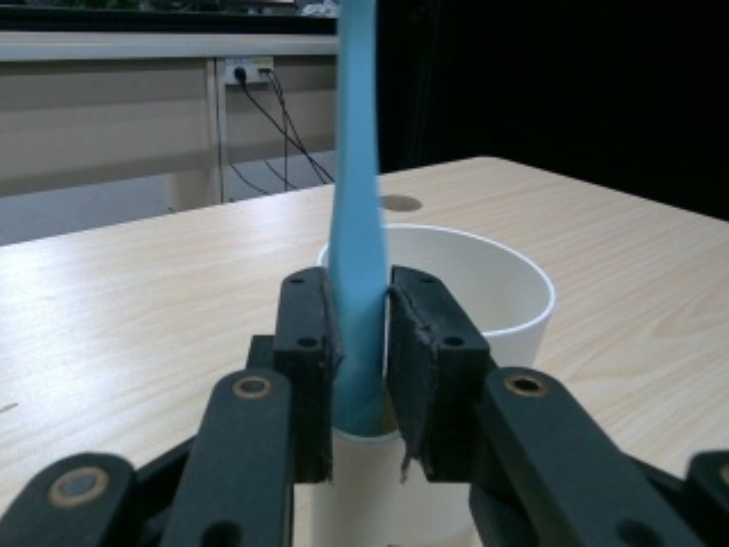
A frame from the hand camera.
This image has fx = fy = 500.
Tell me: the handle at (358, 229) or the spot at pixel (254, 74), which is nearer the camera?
the handle at (358, 229)
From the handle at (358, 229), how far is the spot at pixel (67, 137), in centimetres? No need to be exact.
It's about 148 cm.
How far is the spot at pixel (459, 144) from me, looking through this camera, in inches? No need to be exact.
The spot at pixel (459, 144) sits about 55 in away.
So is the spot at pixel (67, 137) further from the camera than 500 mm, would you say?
yes
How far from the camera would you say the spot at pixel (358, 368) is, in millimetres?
Roughly 99 mm.
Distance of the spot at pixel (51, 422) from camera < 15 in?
yes
